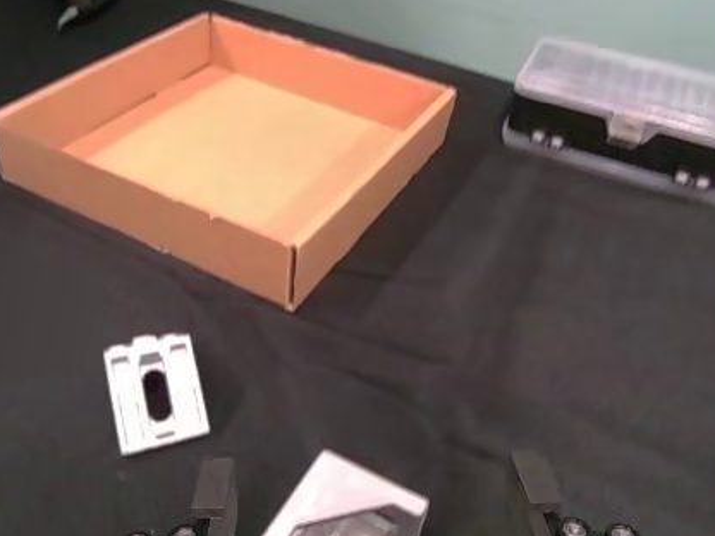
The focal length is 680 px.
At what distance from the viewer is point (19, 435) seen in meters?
0.260

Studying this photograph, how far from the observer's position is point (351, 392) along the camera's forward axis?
29.6cm

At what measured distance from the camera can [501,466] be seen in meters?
0.278

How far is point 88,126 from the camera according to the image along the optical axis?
0.422m

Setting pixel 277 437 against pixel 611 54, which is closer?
pixel 277 437

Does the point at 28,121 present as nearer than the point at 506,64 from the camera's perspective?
Yes

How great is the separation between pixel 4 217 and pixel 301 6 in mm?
662

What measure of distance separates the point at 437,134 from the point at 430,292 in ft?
0.463

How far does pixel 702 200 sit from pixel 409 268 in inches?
8.51

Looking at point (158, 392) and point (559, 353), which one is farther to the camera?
point (559, 353)

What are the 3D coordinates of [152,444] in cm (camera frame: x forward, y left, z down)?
(25.9, 7.9, 6.8)

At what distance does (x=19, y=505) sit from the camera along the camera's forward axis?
0.239 meters

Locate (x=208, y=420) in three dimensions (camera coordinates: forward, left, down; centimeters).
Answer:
(27.6, 6.1, 6.2)

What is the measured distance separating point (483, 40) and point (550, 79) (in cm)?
41.4

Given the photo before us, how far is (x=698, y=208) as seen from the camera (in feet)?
1.454

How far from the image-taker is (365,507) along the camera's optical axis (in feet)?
0.718

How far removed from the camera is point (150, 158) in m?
0.410

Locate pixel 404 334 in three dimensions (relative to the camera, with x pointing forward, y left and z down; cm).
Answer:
(32.6, -2.2, 3.1)

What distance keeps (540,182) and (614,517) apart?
9.18 inches

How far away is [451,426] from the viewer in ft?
0.952

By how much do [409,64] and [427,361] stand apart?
0.323m

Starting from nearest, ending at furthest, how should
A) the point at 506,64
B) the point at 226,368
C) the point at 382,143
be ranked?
the point at 226,368, the point at 382,143, the point at 506,64

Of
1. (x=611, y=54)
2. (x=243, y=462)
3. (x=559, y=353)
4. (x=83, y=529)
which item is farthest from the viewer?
(x=611, y=54)
